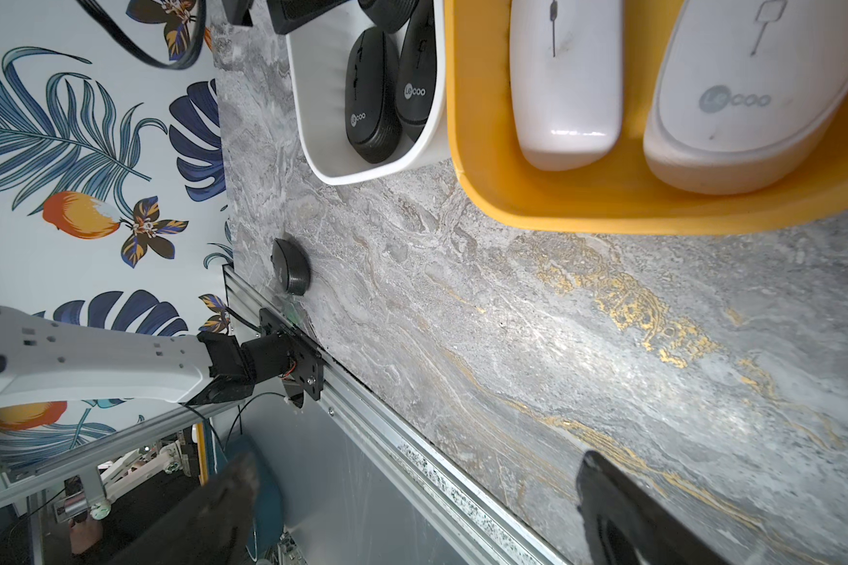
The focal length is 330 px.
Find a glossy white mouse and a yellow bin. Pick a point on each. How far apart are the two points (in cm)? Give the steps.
Glossy white mouse: pixel (566, 35), depth ≈ 15.7 cm
Yellow bin: pixel (605, 197), depth ≈ 18.0 cm
Offset across the image ≈ 7.4 cm
Depth offset = 18.0 − 15.7 = 2.3 cm
Total distance = √(offset across the image² + depth offset²) = √(7.4² + 2.3²) = 7.7 cm
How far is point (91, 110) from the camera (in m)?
0.509
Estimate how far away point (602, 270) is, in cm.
19.7
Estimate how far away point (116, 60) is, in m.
0.513
